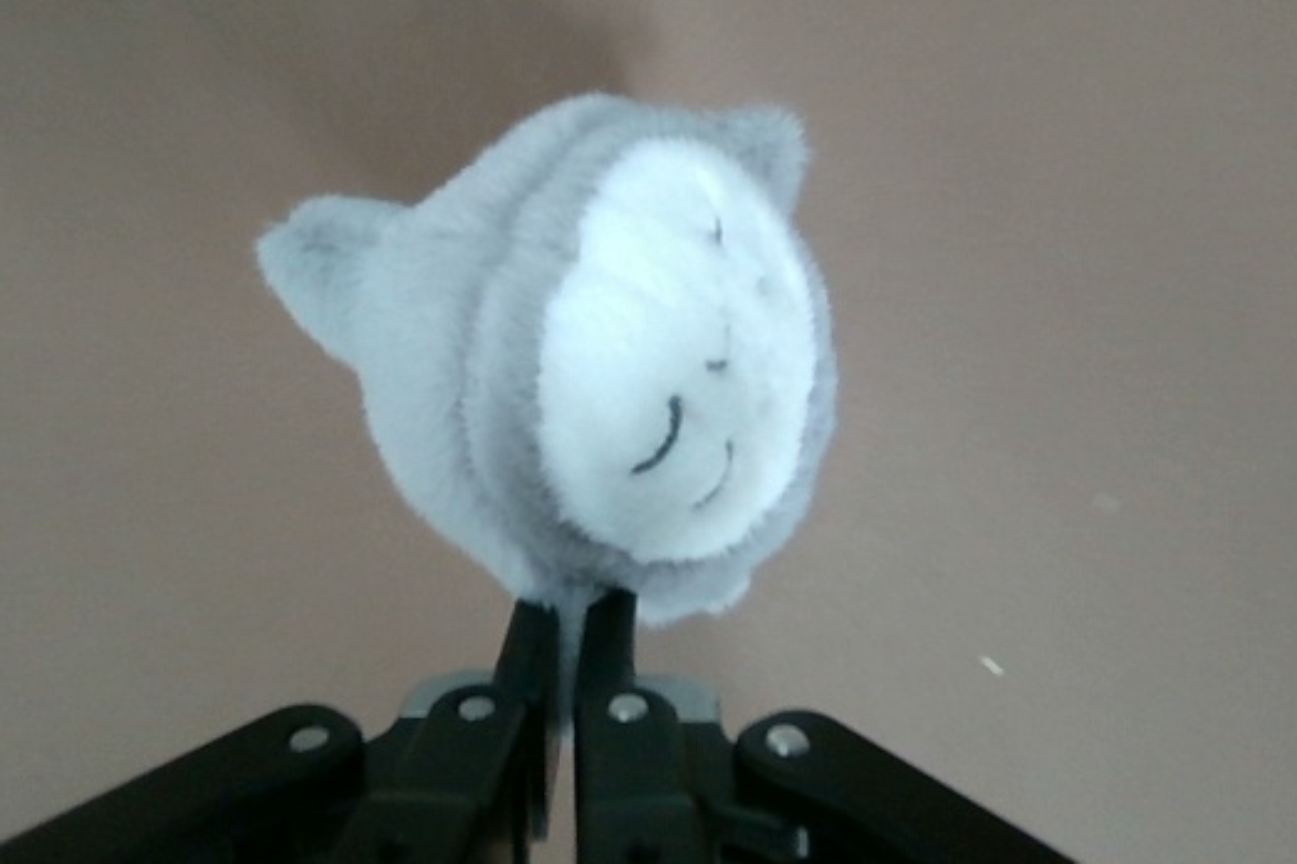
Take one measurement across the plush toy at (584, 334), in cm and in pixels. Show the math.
True size ≈ 7.9 cm
Edge pixels: (506, 134), (692, 611)
Size in the image = √((692 − 506)² + (611 − 134)²) = 512 px
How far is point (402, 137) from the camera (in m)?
0.245
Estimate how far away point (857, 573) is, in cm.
30.3
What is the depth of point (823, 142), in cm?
26.1
